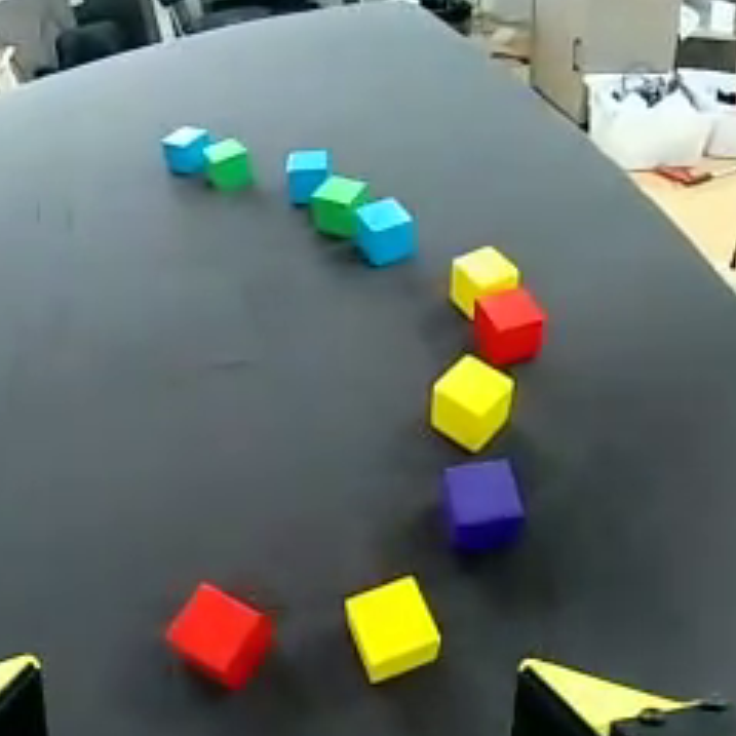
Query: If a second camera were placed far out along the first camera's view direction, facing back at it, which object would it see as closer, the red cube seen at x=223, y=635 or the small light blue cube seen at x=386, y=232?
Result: the small light blue cube
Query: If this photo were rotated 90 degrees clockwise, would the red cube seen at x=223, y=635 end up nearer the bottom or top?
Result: top
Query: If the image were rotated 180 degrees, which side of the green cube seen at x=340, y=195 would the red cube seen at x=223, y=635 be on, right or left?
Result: right
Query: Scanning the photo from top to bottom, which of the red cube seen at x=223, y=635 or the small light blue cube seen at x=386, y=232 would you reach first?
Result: the small light blue cube
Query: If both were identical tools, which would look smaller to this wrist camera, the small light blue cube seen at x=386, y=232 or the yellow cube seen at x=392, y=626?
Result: the small light blue cube
